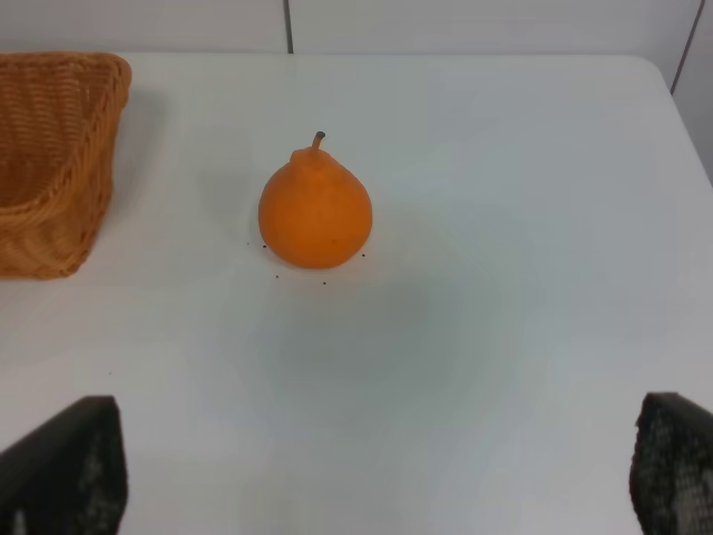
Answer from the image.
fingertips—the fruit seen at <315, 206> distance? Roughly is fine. 34 centimetres
